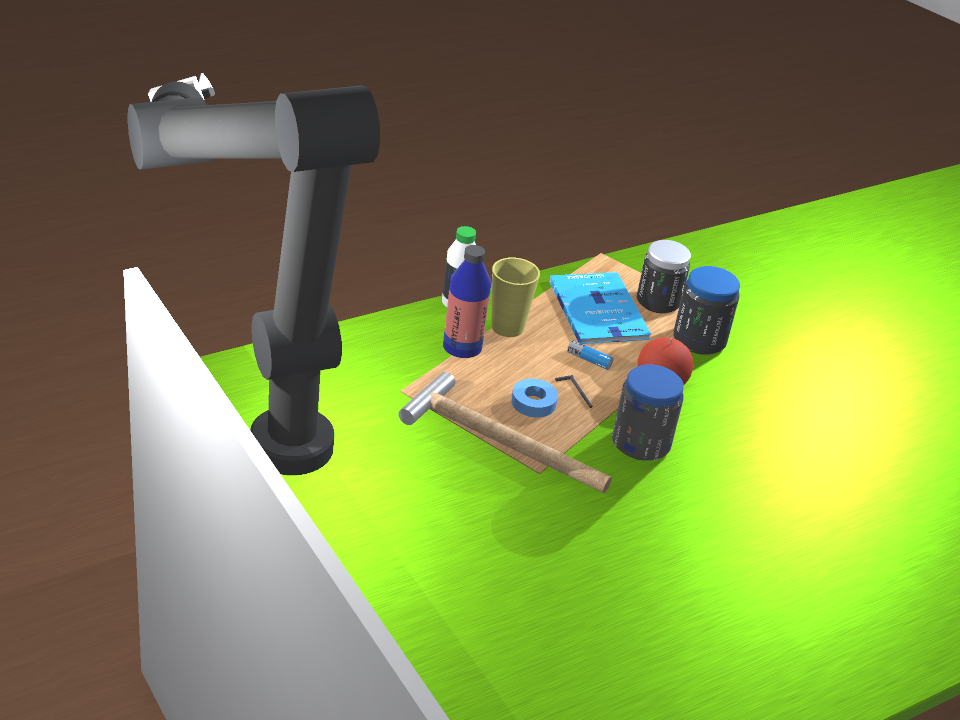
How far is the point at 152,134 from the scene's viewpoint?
1.908 metres

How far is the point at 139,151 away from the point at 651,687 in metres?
0.953

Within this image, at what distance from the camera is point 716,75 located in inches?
181.80

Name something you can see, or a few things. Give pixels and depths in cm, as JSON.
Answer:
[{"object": "battery", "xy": [590, 354], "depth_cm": 223.1}, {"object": "jar", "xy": [707, 310], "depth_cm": 223.6}]

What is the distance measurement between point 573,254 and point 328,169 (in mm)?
2103

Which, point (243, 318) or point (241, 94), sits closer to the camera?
point (243, 318)

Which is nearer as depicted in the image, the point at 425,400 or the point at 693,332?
the point at 425,400

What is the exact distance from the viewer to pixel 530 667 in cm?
175.3

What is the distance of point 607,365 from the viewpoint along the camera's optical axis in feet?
7.288

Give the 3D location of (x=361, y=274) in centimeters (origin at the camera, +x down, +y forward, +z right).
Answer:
(-20.6, 352.8, -28.6)

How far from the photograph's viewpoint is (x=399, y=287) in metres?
3.503

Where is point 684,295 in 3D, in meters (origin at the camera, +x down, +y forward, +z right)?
(-0.100, 2.261, 0.316)

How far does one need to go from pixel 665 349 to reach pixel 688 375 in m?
0.054

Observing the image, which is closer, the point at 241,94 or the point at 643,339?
the point at 643,339

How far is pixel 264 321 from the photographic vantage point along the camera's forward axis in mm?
1854

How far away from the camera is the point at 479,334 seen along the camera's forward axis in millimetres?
2201

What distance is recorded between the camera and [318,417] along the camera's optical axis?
2020 mm

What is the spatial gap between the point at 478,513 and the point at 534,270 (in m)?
0.458
